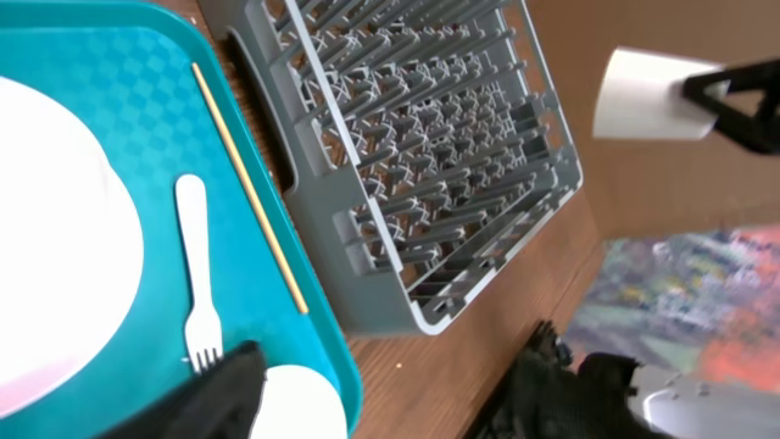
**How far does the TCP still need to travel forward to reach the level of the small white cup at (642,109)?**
~25.9 cm

